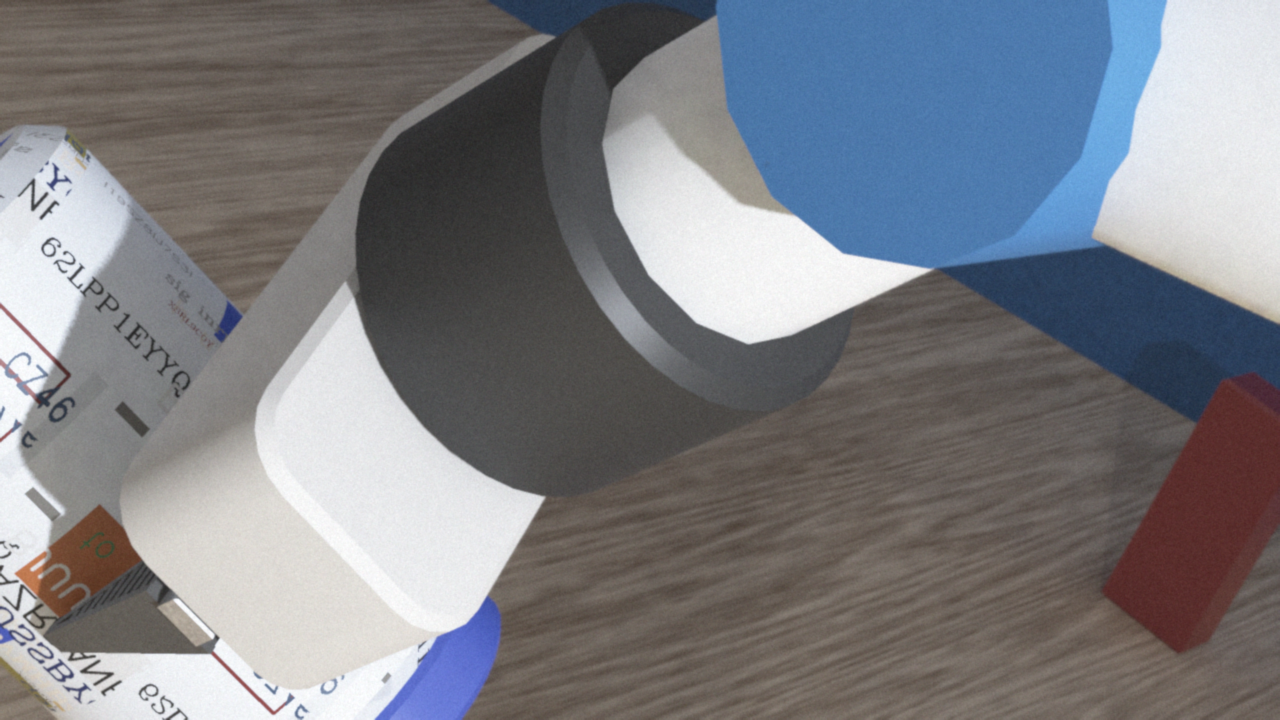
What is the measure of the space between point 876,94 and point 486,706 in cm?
179.6

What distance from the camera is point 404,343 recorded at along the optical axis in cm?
44.5

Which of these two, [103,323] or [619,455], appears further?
[103,323]

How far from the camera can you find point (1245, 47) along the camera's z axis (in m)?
0.35

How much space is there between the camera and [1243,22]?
1.158 ft

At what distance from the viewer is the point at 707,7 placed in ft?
10.86

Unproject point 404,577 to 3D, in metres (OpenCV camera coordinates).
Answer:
(-0.039, 0.036, 0.440)

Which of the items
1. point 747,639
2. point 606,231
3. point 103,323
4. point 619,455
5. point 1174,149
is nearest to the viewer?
point 1174,149

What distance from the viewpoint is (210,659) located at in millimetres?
524

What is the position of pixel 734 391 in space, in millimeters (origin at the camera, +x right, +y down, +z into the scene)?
(15, 5, 431)

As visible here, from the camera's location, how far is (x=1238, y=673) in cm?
267.2

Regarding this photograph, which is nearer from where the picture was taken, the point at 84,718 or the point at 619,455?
the point at 619,455

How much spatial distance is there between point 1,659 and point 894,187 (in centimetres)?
24.9

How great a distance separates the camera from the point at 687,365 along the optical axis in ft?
1.39

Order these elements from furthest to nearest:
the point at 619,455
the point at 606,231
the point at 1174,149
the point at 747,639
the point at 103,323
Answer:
the point at 747,639 → the point at 103,323 → the point at 619,455 → the point at 606,231 → the point at 1174,149

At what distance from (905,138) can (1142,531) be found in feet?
7.69

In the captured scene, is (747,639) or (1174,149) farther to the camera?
(747,639)

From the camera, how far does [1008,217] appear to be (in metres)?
0.36

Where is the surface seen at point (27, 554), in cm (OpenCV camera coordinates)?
(-11.8, 3.8, 51.4)

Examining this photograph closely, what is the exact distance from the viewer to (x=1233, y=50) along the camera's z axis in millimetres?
352

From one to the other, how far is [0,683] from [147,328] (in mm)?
1480

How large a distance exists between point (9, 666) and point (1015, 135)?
27.0 cm
